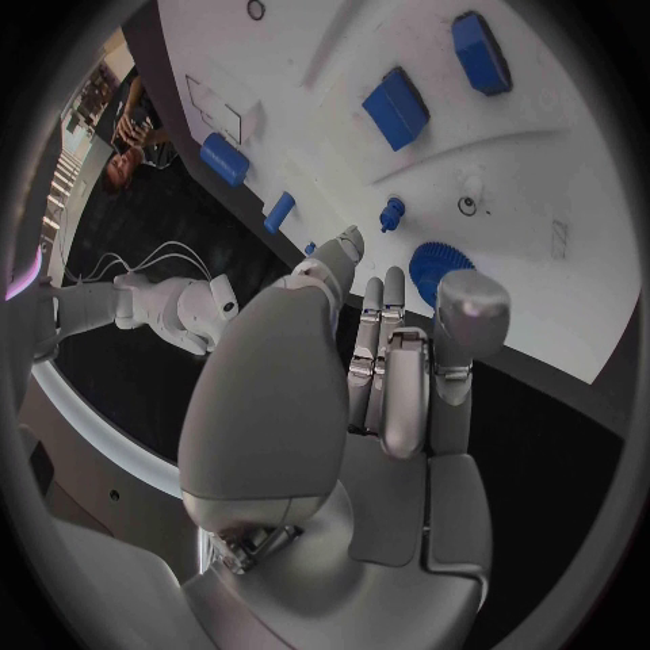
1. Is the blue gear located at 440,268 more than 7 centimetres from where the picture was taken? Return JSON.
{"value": true}
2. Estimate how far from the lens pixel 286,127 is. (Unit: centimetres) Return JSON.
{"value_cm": 10.4}
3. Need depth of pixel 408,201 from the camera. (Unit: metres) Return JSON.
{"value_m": 0.100}
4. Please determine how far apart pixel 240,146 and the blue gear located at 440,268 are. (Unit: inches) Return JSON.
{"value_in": 8.5}
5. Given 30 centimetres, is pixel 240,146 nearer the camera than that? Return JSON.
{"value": true}
